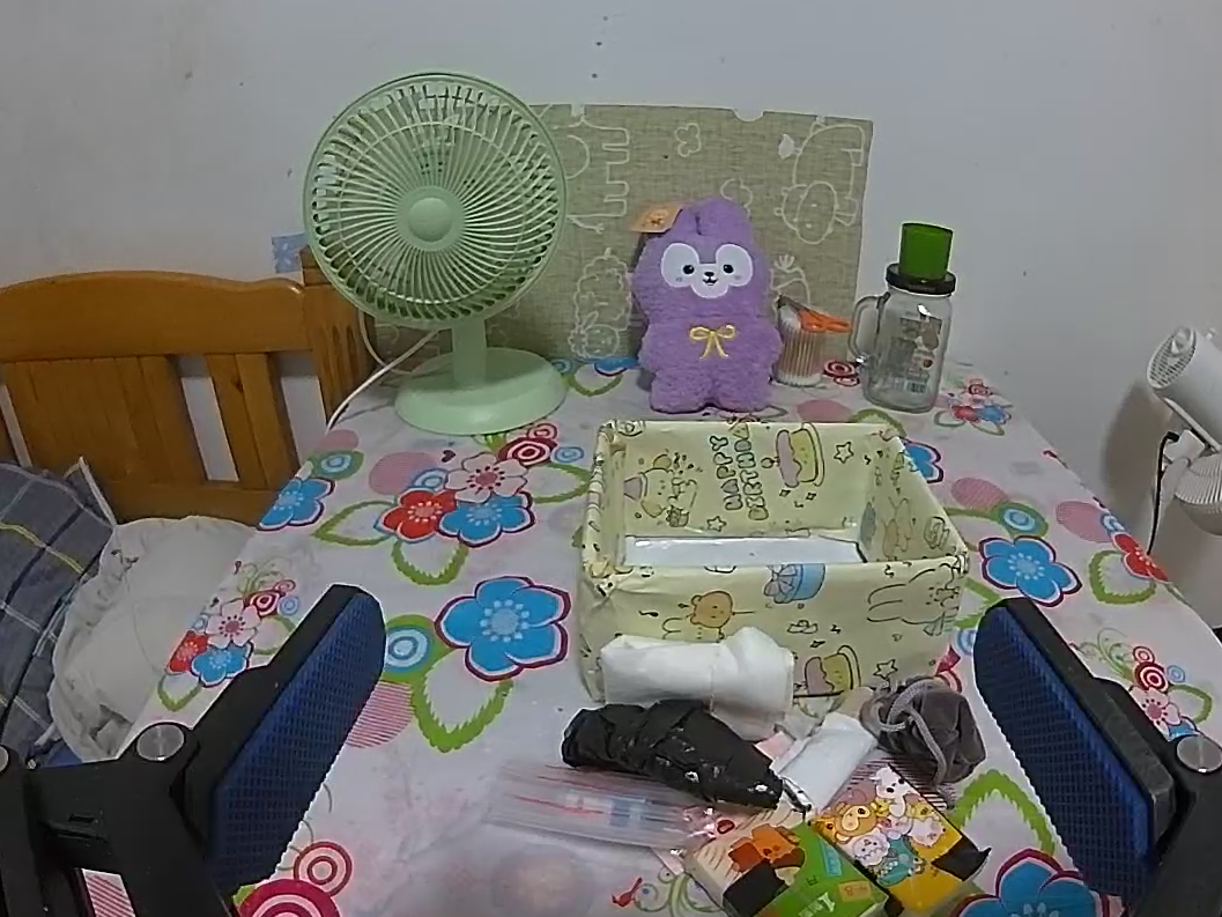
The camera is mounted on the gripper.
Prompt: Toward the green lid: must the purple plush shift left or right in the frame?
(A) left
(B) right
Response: B

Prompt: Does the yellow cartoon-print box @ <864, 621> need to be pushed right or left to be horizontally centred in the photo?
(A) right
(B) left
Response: B

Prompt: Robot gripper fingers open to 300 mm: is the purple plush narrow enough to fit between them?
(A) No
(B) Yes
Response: B

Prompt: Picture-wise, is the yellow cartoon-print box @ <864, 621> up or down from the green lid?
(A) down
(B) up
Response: A

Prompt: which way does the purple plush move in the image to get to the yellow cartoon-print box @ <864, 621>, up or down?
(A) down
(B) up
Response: A

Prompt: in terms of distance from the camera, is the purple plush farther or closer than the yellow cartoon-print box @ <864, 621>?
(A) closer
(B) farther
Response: B

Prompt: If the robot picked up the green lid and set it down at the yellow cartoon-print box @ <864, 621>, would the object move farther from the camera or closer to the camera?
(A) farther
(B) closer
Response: B

